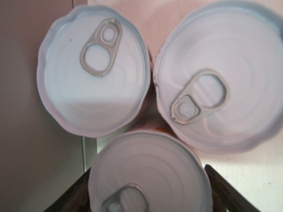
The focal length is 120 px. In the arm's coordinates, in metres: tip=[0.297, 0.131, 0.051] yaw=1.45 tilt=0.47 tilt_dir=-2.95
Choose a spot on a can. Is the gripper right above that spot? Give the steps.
Can: pixel (143, 156)
Going straight down, the gripper lands at: (146, 172)
Offset right in the image ≈ 0.002 m
Offset up in the image ≈ 0.024 m
Image right, in the arm's axes = (cos(yaw), sin(yaw)) = (cos(1.45), sin(1.45)) = (0.121, 0.993)
Image up, in the arm's axes = (-sin(yaw), cos(yaw)) = (-0.993, 0.121)
Move = offset right * image right + offset up * image up = 0.002 * (0.121, 0.993) + 0.024 * (-0.993, 0.121) = (-0.024, 0.005) m
Goal = tip + move = (0.297, 0.131) + (-0.024, 0.005) = (0.273, 0.136) m
Distance to move = sqrt((-0.024)^2 + 0.005^2) = 0.025 m
Lined up (within 0.02 m)? 0.025 >= 0.02, so no
